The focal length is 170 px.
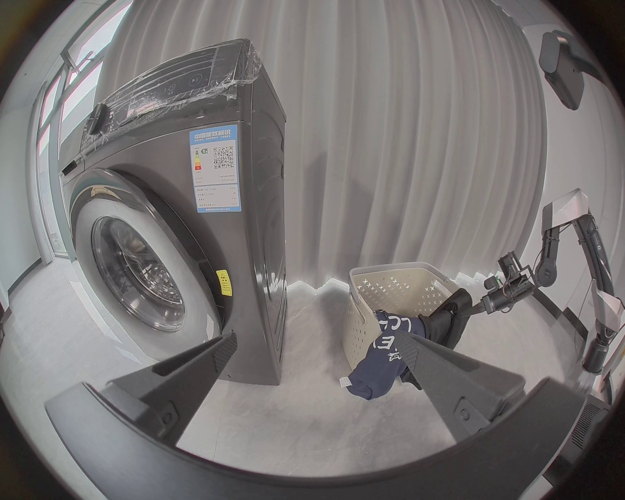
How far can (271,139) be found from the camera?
310 mm

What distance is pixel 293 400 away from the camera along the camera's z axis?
0.451 m

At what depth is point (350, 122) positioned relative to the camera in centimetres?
64.5

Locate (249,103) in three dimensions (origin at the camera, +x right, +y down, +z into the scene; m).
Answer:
(-0.078, -0.184, 0.163)

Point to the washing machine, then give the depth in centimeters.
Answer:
(215,215), 21.2 centimeters

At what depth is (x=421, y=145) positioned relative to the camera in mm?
622

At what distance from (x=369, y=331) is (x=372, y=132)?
766 mm

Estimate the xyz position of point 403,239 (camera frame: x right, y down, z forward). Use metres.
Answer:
(0.496, -0.055, 0.855)

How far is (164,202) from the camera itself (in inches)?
7.58

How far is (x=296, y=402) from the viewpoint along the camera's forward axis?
0.445m

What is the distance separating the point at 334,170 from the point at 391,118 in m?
0.351

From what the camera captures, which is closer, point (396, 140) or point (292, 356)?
point (292, 356)

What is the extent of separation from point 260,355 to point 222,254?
290mm

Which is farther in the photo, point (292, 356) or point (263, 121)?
point (292, 356)

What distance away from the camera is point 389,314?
353mm

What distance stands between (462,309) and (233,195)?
62.8 centimetres

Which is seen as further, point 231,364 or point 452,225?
point 452,225

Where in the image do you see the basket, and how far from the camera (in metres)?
(391,274), 0.604 metres

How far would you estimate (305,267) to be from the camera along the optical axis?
95.4 cm
